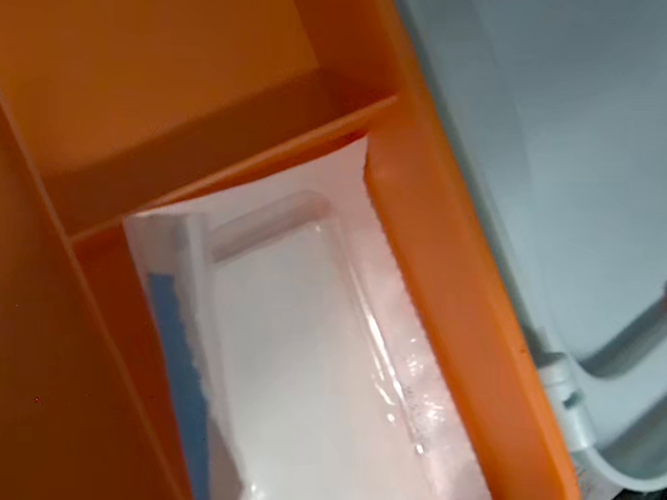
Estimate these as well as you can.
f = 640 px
Q: How far is the point at <258, 17> from where the picture was taken in centimeters? Digits only.
A: 13.7
Q: Estimate how far the point at <108, 54> lies from the point at <198, 1> in the physical scene. Report lengths in centimeters. Digits only.
A: 2.1
Q: Quick sanity check: the point at <108, 54> more than 8 cm out from the camera? True or false?
A: true
Q: Measure the straight-line distance from the point at <569, 181> to the point at <258, 17>. Report lengths in centimeters. Digits only.
A: 9.0
Q: Identify the one closer to the camera: the point at <80, 98> or the point at <569, 181>.
A: point at <80, 98>
Q: Roughly how far is the point at <80, 98> from the point at <384, 226> in the actual scene in centimeters? Digits only.
A: 6.4
Q: How much distance separates the camera from the point at <384, 226> in centimeters? Digits only.
A: 13.8
